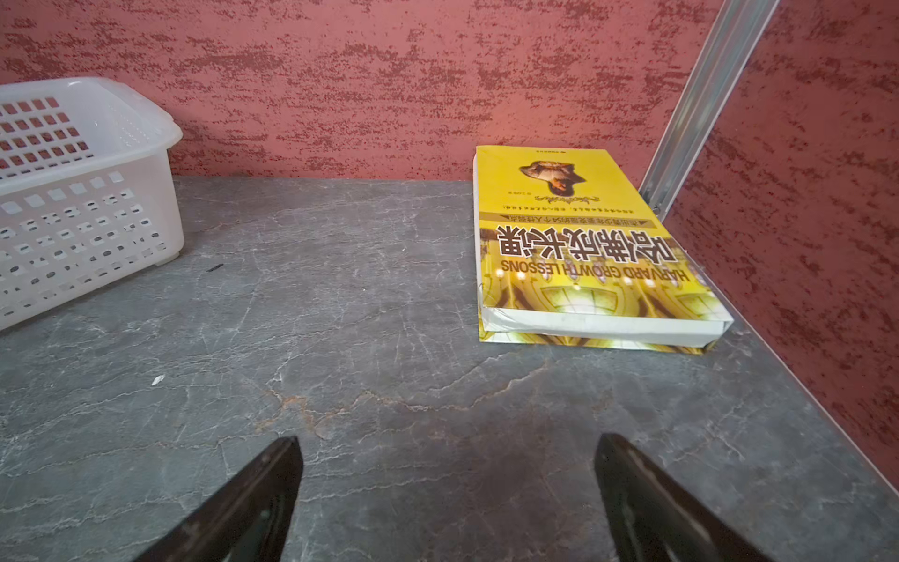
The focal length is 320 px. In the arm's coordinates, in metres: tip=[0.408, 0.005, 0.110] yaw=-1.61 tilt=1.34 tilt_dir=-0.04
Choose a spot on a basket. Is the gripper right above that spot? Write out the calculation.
Basket: pixel (89, 207)
Where the gripper would land: (446, 545)
Gap right in the picture ≈ -0.252 m
Gap up in the picture ≈ 0.156 m
Picture right, in the arm's axes = (cos(yaw), sin(yaw)) = (cos(-1.61), sin(-1.61)) = (-0.039, -0.999)
Picture up, in the arm's axes = (-sin(yaw), cos(yaw)) = (0.999, -0.039)
Move = gap right × picture right + gap up × picture up = -0.252 × (-0.039, -0.999) + 0.156 × (0.999, -0.039) = (0.166, 0.246) m
Target = tip + move = (0.408, 0.005) + (0.166, 0.246) = (0.574, 0.251) m
Length of the move = √(0.166² + 0.246²) = 0.297 m
Lined up (within 0.02 m)? 0.297 ≥ 0.02, so no
